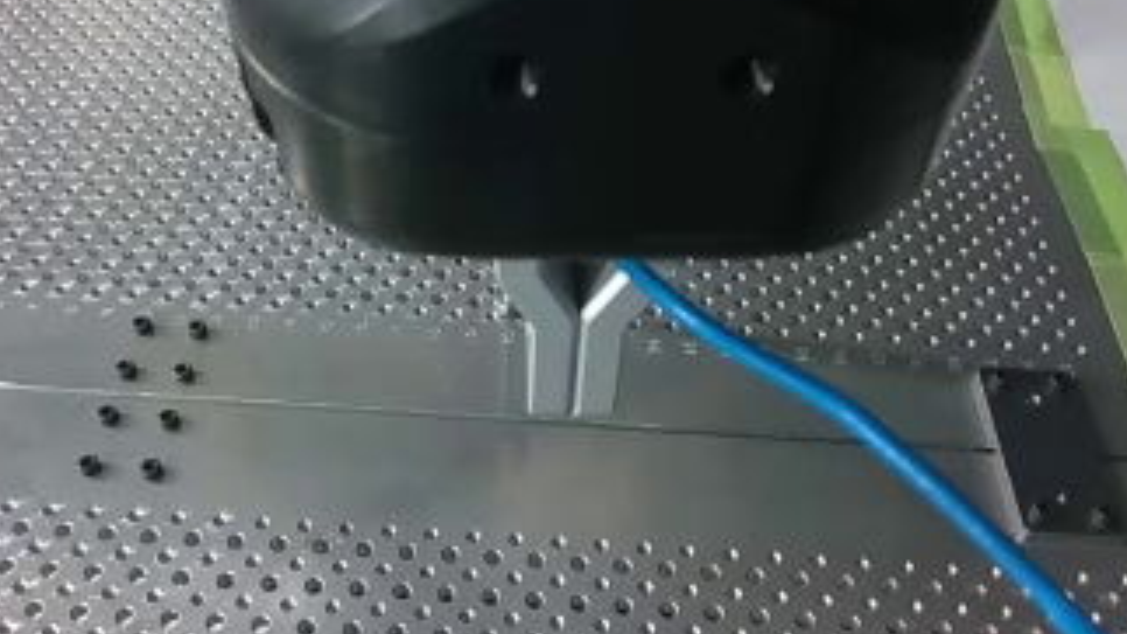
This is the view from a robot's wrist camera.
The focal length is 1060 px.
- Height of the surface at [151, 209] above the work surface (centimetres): 0
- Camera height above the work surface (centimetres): 44
